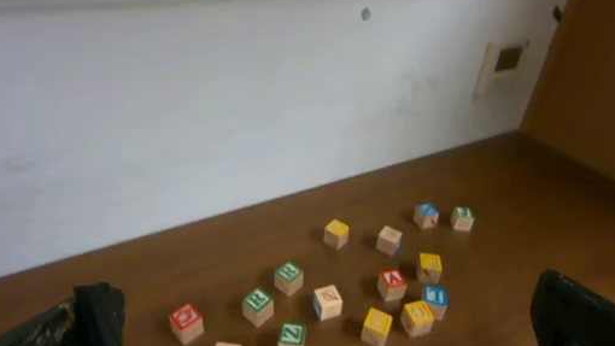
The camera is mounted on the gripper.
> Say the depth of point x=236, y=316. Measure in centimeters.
54.4cm
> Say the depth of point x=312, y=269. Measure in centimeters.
62.0cm
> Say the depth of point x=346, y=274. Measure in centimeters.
61.5cm
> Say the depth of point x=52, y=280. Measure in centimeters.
57.5cm
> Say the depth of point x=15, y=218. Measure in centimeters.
54.5cm
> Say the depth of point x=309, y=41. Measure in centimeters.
62.0cm
